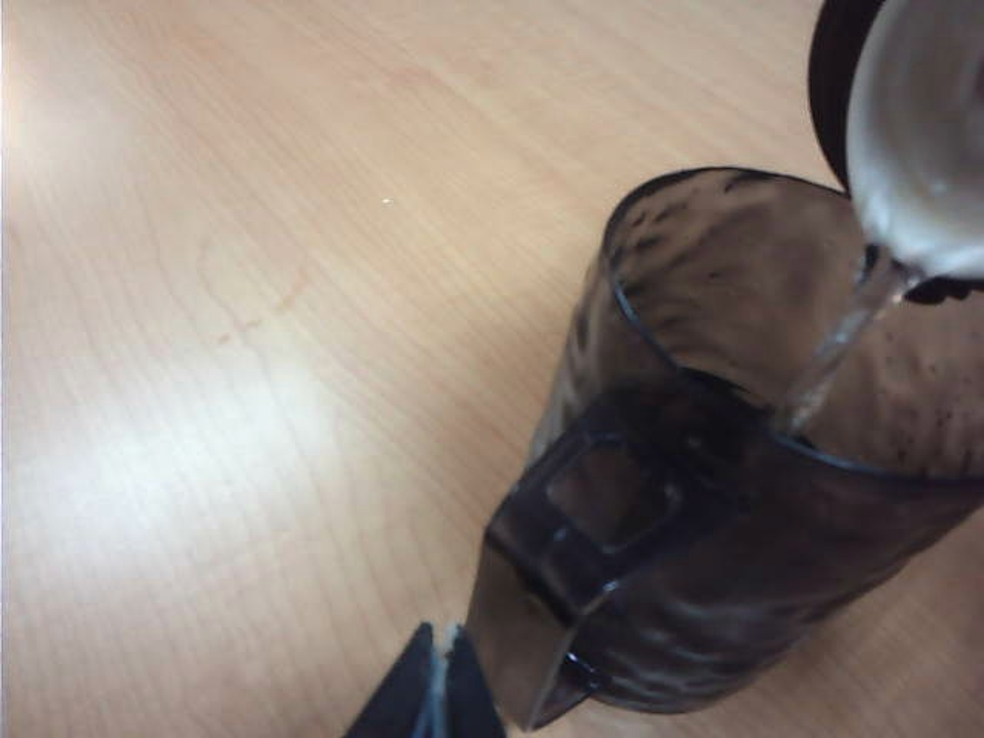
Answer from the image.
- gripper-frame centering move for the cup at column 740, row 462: Right 4.1cm, up 2.2cm
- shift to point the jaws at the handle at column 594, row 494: Right 2.1cm, up 1.8cm
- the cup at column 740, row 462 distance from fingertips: 4.9cm
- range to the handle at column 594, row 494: 9.6cm
